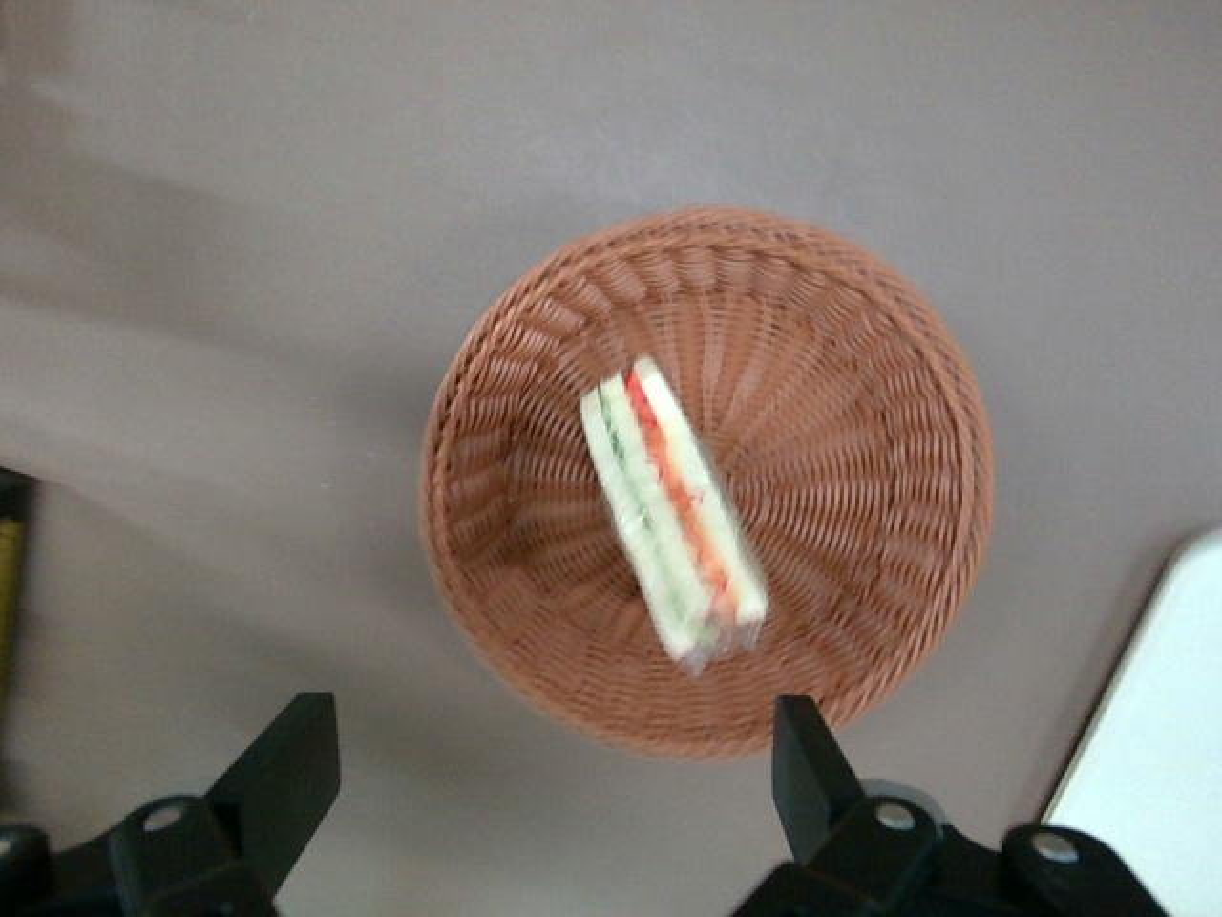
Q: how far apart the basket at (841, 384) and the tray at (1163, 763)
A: 32.3 cm
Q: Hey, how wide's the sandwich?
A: 5.0 cm
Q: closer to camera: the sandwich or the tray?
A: the sandwich
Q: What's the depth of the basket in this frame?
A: 40.5 cm
